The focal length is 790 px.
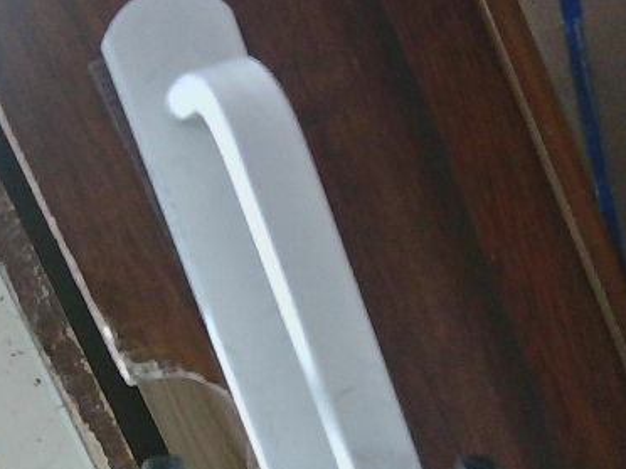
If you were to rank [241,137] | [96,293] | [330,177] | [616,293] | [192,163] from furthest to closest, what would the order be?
[616,293]
[330,177]
[96,293]
[192,163]
[241,137]

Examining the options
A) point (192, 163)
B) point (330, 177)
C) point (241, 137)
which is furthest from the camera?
point (330, 177)

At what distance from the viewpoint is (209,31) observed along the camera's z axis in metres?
0.174

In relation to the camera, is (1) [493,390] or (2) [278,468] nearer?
(2) [278,468]

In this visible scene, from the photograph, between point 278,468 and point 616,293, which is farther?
point 616,293

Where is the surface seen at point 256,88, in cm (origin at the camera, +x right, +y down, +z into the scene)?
(-1.1, -2.7, 15.0)

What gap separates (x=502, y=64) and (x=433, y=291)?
8.7 centimetres

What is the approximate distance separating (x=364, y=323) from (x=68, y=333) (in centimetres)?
12.8

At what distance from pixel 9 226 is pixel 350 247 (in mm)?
113

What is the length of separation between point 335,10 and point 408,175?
0.204ft

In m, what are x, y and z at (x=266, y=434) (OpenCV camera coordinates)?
(-0.010, 0.042, 0.164)

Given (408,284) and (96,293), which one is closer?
(96,293)

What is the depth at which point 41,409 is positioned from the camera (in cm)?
24.5

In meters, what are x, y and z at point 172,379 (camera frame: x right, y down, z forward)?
(-0.045, 0.046, 0.247)

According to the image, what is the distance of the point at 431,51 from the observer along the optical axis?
11.37 inches

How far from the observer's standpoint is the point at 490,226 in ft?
0.954

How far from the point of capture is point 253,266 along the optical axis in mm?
166

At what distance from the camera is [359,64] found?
28.1cm

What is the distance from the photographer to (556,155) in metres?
0.298

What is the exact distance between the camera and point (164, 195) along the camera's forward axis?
168mm

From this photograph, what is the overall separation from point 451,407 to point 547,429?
4.0 centimetres

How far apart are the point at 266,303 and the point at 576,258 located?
17.2cm

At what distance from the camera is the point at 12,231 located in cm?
24.1
